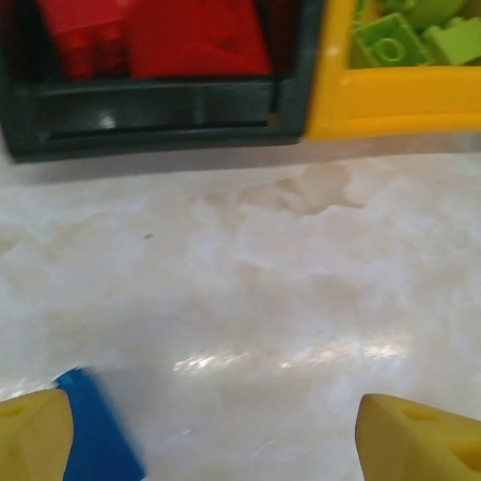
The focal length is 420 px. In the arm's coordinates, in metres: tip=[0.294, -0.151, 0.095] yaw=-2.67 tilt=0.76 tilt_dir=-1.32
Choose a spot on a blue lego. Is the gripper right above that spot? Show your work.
Blue lego: pixel (98, 449)
Spot straight below the gripper: (172, 398)
Gap right in the image: about -0.028 m
Gap up in the image: about -0.018 m
Image right, in the arm's axes = (cos(yaw), sin(yaw)) = (cos(-2.67), sin(-2.67)) = (-0.891, -0.454)
Image up, in the arm's axes = (-sin(yaw), cos(yaw)) = (0.454, -0.891)
Move = gap right * image right + gap up * image up = -0.028 * (-0.891, -0.454) + (-0.018) * (0.454, -0.891) = (0.017, 0.029) m
Goal = tip + move = (0.294, -0.151) + (0.017, 0.029) = (0.311, -0.122) m
Length of the move = sqrt(0.017^2 + 0.029^2) = 0.034 m
Lined up (within 0.02 m)? 0.034 >= 0.02, so no
